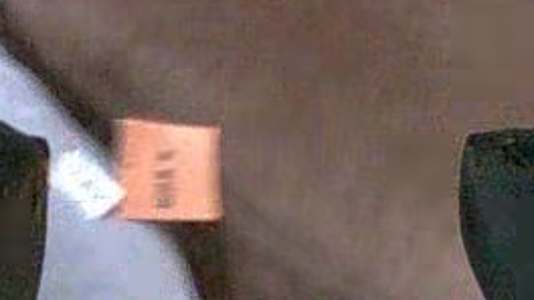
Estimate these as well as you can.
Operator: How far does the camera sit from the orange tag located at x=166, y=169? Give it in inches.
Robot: 13.6 inches
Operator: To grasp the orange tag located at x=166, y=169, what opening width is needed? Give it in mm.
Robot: 43 millimetres
